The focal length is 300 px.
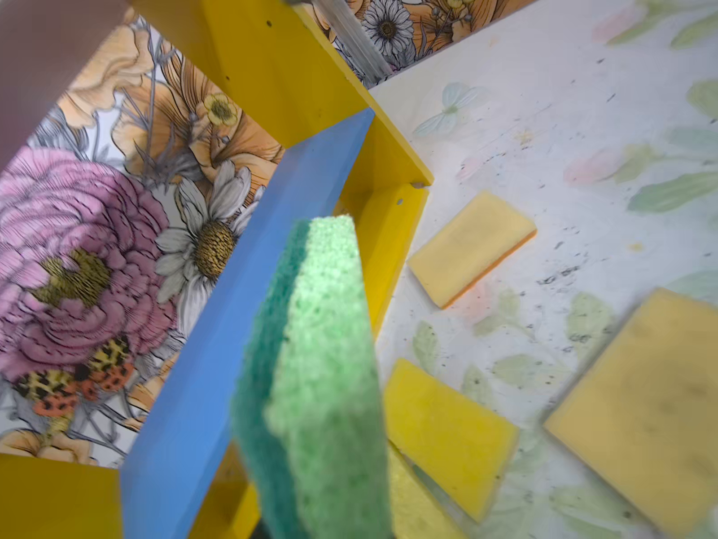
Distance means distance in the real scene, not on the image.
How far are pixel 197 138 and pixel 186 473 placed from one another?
0.51m

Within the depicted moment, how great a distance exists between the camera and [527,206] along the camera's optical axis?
33.4 cm

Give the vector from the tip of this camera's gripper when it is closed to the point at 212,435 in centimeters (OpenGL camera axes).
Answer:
(-11.9, -9.1, -16.7)

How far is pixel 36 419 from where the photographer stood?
425mm

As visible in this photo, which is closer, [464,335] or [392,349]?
[464,335]

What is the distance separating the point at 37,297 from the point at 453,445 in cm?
59.5

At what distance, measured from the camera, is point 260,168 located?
61.6cm

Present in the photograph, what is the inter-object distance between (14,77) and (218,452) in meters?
0.33

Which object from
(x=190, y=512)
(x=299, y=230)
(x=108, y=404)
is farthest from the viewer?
(x=108, y=404)

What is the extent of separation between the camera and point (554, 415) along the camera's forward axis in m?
0.23

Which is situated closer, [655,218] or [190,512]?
[190,512]

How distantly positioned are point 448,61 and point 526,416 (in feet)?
1.80

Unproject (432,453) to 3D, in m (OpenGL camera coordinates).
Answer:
(0.058, -0.142, -0.264)

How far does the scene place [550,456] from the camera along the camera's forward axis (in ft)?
0.78

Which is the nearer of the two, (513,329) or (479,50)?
(513,329)

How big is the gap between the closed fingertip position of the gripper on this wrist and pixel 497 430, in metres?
0.20

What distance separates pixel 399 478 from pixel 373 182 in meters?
0.36

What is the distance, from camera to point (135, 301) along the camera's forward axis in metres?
0.49

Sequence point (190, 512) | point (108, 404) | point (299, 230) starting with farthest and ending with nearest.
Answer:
1. point (108, 404)
2. point (190, 512)
3. point (299, 230)

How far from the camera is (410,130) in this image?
21.12 inches

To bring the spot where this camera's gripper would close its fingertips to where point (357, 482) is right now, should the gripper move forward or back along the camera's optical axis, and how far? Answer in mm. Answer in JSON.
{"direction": "back", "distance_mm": 40}

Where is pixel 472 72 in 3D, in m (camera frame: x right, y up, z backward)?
(0.177, 0.292, -0.497)

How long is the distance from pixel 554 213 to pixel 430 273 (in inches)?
4.97

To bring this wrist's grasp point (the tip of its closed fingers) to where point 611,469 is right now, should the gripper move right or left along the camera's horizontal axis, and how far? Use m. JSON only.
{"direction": "right", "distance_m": 0.159}

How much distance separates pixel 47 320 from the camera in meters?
0.42

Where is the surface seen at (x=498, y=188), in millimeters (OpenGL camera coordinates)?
(156, 88, -367)

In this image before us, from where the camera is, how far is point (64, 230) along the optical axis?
42.1cm
